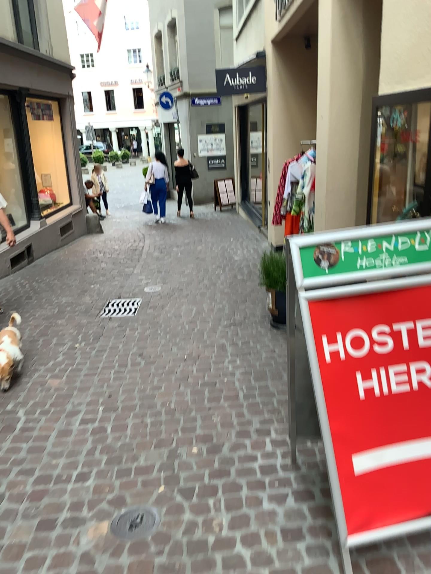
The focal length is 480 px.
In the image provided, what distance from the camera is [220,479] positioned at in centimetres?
220

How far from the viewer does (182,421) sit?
2.71m

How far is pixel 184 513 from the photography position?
201cm

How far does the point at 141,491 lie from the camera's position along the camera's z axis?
7.14 feet

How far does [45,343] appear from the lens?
398cm

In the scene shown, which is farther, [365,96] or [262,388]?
[262,388]

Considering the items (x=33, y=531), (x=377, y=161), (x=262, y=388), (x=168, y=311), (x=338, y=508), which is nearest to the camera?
(x=338, y=508)

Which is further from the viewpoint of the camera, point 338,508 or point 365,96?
point 365,96

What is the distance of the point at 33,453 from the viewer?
2.53 meters

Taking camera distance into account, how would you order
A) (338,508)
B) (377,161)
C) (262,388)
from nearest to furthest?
(338,508), (377,161), (262,388)

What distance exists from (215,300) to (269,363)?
1594 millimetres

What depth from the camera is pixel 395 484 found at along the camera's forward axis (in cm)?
175

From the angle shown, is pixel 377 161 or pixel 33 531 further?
pixel 377 161

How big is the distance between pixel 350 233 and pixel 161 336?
255 cm

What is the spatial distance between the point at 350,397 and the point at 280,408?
3.62 ft

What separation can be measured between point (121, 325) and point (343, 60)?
111 inches

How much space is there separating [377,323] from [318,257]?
0.33 metres

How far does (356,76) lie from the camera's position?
3.38 m

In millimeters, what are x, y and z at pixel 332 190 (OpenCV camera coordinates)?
(910, -698, 3689)

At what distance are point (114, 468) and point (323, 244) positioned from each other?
59.5 inches

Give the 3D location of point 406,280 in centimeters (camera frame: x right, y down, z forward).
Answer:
(70, 0, 175)

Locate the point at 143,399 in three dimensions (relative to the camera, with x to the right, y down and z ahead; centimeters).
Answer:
(-45, 75, 300)

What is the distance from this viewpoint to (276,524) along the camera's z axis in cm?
189
